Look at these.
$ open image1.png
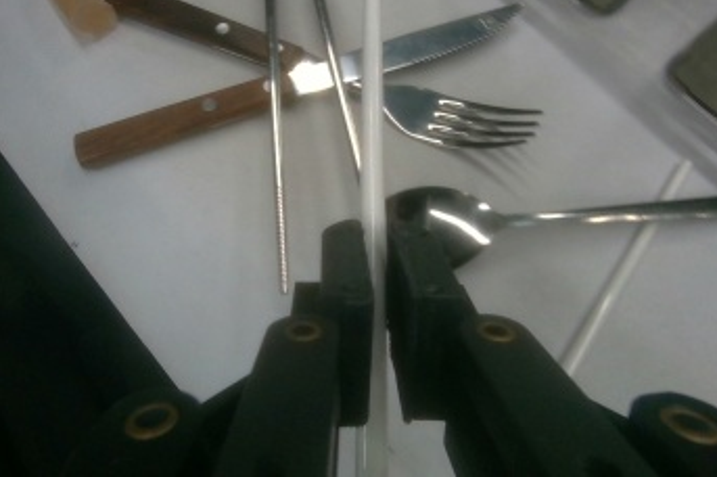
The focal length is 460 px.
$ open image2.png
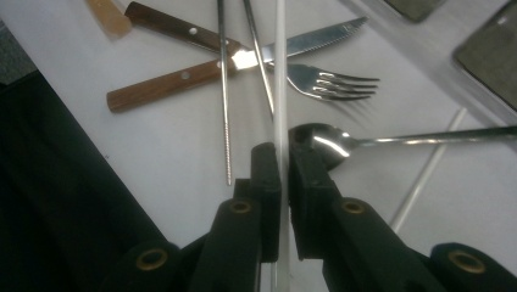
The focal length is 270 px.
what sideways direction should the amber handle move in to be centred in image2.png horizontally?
right

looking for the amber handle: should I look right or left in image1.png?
left

